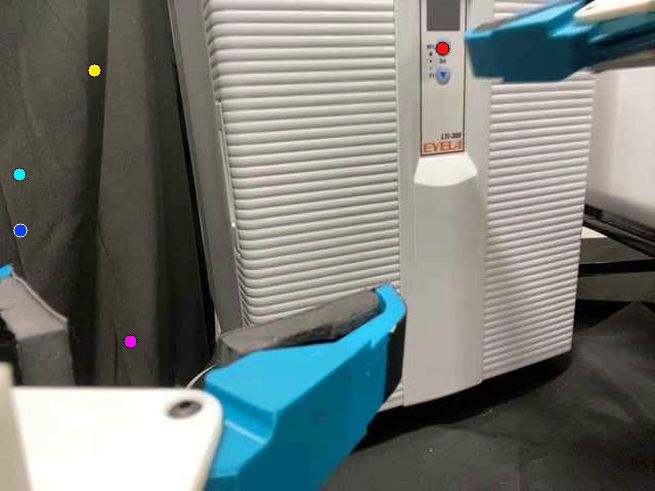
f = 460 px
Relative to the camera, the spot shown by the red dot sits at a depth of 13.0 inches.
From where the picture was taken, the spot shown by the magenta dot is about 30.9 inches away.
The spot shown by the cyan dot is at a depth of 28.1 inches.
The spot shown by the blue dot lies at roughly 28.2 inches from the camera.
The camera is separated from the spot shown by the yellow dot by 29.3 inches.
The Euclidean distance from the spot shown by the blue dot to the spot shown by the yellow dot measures 11.0 inches.
